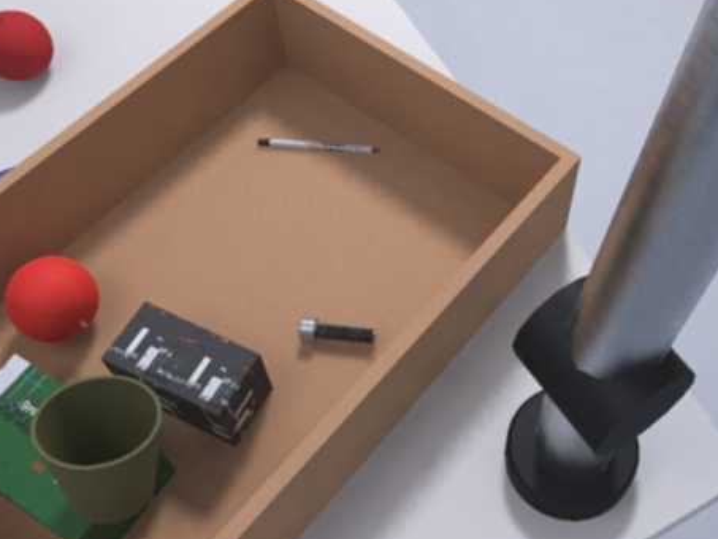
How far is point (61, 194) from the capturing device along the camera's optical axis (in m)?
0.909

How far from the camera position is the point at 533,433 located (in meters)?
0.775

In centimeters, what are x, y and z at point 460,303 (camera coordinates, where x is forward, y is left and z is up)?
(77.9, -8.9, -3.0)

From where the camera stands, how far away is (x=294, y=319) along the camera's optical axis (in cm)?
89.2

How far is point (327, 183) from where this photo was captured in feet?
3.205

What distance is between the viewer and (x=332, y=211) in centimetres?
95.7

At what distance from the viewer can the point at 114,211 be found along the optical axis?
97.7cm

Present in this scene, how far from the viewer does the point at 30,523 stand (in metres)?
0.807

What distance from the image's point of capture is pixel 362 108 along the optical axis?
1022mm

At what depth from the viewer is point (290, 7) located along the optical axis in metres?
0.976
